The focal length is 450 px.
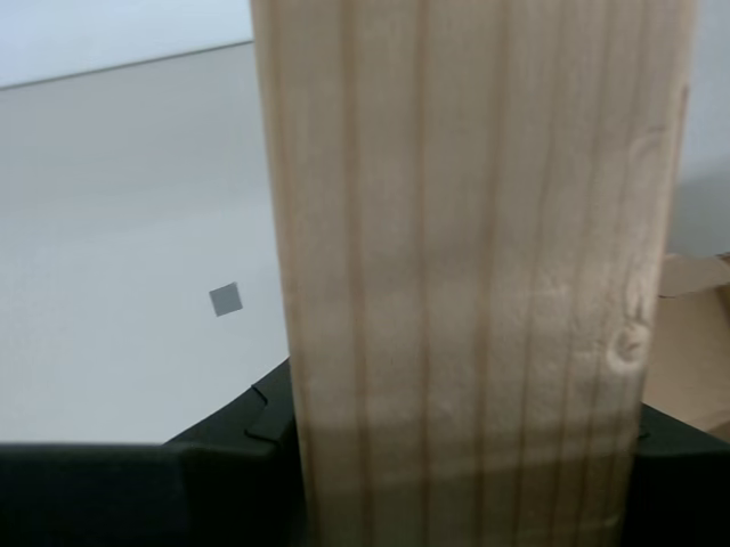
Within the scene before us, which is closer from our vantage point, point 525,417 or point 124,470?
point 124,470

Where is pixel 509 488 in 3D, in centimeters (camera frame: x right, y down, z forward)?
(1.8, 2.9, 6.0)

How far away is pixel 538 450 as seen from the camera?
58 millimetres

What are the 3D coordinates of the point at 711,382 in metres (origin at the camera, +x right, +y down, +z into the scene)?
(0.294, 0.094, 0.388)

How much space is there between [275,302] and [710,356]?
1.282ft

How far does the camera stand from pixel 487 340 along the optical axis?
0.177 ft

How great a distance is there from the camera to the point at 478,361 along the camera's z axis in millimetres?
55

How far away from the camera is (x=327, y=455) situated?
58 mm

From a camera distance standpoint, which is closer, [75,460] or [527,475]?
[75,460]

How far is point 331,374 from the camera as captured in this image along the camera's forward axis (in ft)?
0.181

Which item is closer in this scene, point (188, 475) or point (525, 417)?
point (188, 475)

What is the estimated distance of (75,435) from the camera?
1.165 feet

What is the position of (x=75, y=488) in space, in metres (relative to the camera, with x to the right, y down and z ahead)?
(-0.024, 0.017, 0.035)

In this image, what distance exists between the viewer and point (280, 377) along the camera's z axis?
78 millimetres

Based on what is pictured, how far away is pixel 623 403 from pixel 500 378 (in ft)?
0.056

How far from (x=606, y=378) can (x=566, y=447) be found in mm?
10

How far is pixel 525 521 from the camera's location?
6.1 cm

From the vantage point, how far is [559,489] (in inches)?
2.33

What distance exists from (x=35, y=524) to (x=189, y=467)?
13 millimetres

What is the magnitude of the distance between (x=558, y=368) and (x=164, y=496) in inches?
1.76

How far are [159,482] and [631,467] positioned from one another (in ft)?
0.172
